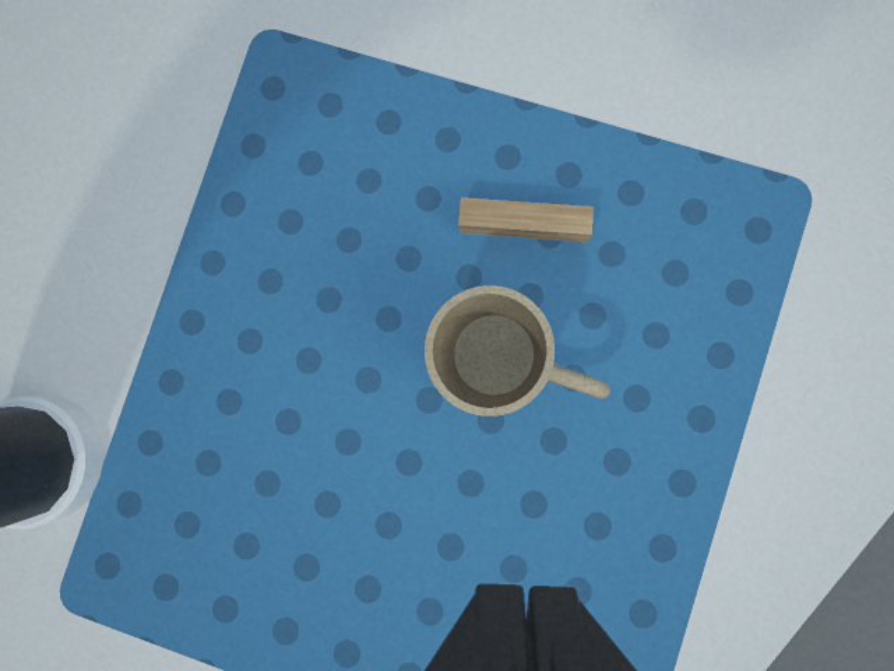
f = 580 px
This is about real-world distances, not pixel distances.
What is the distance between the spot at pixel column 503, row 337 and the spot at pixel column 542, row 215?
~86 mm
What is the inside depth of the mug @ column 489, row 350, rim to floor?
~71 mm
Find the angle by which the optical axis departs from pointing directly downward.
~8 degrees
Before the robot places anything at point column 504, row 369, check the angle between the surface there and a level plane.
~0 degrees
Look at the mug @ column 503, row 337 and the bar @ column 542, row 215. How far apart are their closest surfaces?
~49 mm
